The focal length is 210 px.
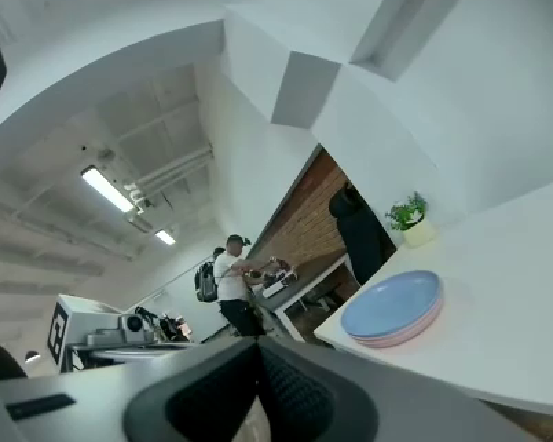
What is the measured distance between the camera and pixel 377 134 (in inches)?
30.15

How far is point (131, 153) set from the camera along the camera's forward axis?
7.972ft

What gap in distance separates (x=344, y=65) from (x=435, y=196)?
0.600m

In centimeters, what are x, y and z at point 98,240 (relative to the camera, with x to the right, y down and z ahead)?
(-374.4, 34.4, 353.8)

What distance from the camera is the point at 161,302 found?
4.436 metres

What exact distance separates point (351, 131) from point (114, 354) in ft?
3.305

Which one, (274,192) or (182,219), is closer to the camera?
(274,192)

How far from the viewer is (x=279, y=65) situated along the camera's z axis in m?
0.763

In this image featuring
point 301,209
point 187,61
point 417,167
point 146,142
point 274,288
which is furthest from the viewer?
point 146,142

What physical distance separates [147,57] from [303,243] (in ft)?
7.066

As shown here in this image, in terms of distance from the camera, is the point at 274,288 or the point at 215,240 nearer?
the point at 274,288

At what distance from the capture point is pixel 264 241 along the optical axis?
359.7 cm

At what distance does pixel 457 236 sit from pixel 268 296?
154.3 centimetres

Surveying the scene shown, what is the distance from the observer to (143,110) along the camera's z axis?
200.7 cm

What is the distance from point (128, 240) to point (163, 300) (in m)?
1.811

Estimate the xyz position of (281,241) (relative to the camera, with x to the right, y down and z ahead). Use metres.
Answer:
(0.070, 0.291, 2.956)

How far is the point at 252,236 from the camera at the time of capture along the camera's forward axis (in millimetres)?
3578

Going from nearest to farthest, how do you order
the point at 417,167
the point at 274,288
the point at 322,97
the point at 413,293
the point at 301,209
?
the point at 413,293 → the point at 417,167 → the point at 322,97 → the point at 274,288 → the point at 301,209

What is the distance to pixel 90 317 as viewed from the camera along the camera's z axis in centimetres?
14.9

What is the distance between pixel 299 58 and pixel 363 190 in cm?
64.7

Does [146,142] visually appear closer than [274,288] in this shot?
No

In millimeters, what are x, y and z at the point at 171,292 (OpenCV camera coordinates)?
(-2561, 1724, 4541)

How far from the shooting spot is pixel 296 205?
2046mm
